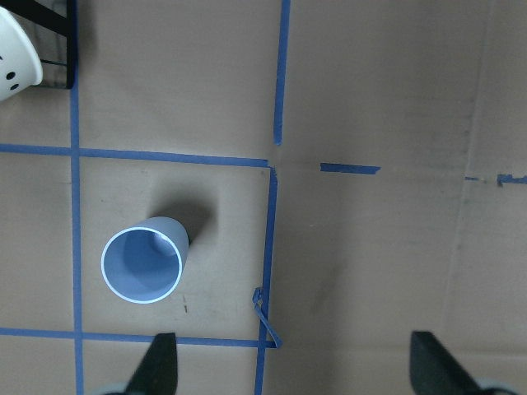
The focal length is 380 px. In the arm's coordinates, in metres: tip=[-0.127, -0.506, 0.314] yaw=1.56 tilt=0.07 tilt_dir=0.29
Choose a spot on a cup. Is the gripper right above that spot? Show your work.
Cup: pixel (143, 258)
Where the gripper would land: (270, 202)
Offset right in the image ≈ -0.152 m
Offset up in the image ≈ -0.061 m
Image right, in the arm's axes = (cos(yaw), sin(yaw)) = (cos(1.56), sin(1.56)) = (0.011, 1.000)
Image up, in the arm's axes = (-sin(yaw), cos(yaw)) = (-1.000, 0.011)
Move = offset right × image right + offset up × image up = -0.152 × (0.011, 1.000) + (-0.061) × (-1.000, 0.011) = (0.059, -0.153) m
Target = tip + move = (-0.127, -0.506) + (0.059, -0.153) = (-0.068, -0.659) m
Distance to move = √(0.059² + (-0.153)²) = 0.164 m
Lined up (within 0.02 m)? 0.164 ≥ 0.02, so no
